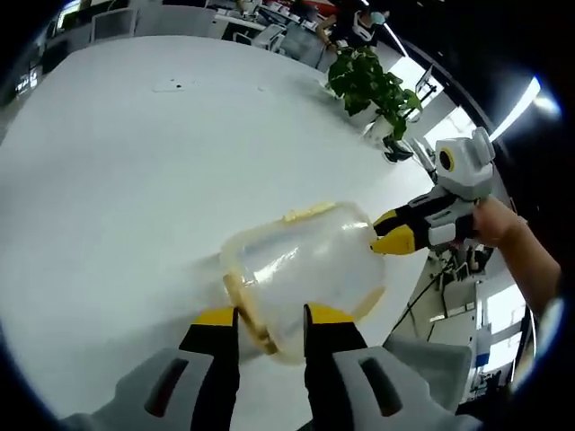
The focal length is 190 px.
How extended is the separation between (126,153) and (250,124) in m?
0.214

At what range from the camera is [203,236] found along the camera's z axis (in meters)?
0.186

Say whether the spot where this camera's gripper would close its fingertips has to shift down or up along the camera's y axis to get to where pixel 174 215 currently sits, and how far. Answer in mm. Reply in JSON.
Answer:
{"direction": "up", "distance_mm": 52}

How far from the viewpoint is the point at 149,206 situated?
6.57 inches

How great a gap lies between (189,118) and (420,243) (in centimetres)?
35.6

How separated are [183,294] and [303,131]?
37.4cm

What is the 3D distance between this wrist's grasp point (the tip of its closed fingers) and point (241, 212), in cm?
12.1

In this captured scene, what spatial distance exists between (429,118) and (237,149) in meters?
5.708

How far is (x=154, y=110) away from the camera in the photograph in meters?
0.221

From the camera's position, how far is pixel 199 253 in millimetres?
176

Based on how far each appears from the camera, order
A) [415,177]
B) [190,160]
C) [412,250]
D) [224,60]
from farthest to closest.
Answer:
1. [415,177]
2. [224,60]
3. [190,160]
4. [412,250]

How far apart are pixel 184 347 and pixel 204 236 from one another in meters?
0.139

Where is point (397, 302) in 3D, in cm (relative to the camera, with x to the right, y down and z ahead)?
(22.8, 16.7, 29.7)

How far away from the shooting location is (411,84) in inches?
119.74

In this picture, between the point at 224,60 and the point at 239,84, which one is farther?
the point at 224,60

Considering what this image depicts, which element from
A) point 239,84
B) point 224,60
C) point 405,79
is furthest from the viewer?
point 405,79

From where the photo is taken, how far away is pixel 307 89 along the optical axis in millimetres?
570

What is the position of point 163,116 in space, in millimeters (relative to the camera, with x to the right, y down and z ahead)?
(-185, -158, 224)

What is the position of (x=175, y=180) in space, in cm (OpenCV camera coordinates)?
(-12.4, -4.4, 19.5)

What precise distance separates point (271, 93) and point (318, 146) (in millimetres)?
197

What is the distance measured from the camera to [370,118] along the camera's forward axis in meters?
0.560

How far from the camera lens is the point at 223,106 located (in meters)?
0.298

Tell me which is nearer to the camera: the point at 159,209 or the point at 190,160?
the point at 159,209

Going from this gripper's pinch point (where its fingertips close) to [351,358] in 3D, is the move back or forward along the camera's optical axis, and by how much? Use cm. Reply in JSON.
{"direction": "back", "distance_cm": 7.3}

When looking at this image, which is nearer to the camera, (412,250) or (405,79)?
(412,250)

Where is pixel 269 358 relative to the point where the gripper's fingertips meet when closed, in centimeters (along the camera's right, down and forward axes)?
(-1.0, 9.5, 3.2)

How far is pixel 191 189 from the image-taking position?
20.2 cm
